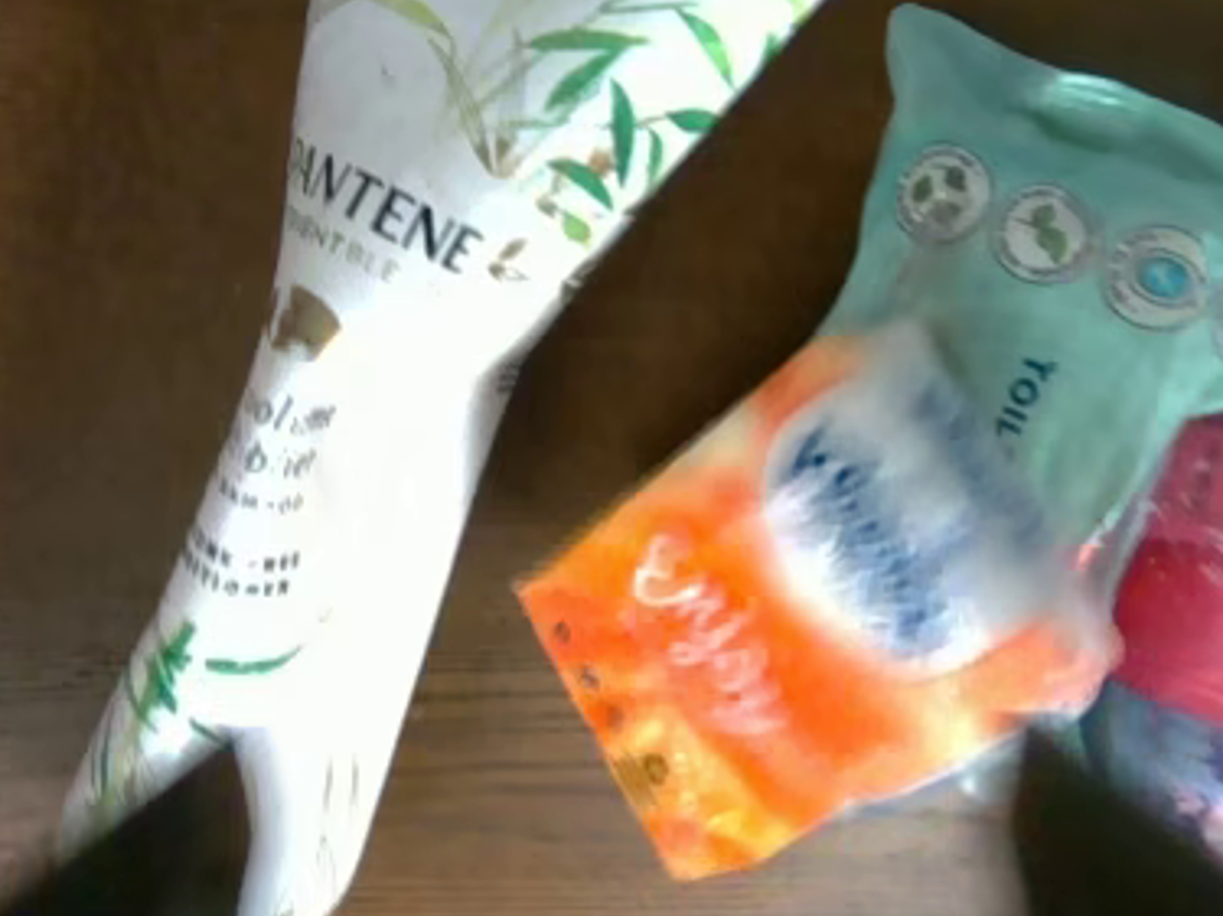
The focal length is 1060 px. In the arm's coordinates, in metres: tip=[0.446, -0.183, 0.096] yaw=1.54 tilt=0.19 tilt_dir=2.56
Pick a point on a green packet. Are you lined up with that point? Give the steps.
Green packet: pixel (1133, 272)
Spot straight below the gripper: (591, 510)
Error right in the image ≈ 0.072 m
Error up in the image ≈ 0.037 m
Image right, in the arm's axes = (cos(yaw), sin(yaw)) = (cos(1.54), sin(1.54)) = (0.031, 1.000)
Image up, in the arm's axes = (-sin(yaw), cos(yaw)) = (-1.000, 0.031)
Move = error right × image right + error up × image up = 0.072 × (0.031, 1.000) + 0.037 × (-1.000, 0.031) = (-0.035, 0.073) m
Target = tip + move = (0.446, -0.183) + (-0.035, 0.073) = (0.411, -0.110) m
Length of the move = √((-0.035)² + 0.073²) = 0.081 m
Lined up (within 0.02 m)? 0.081 ≥ 0.02, so no
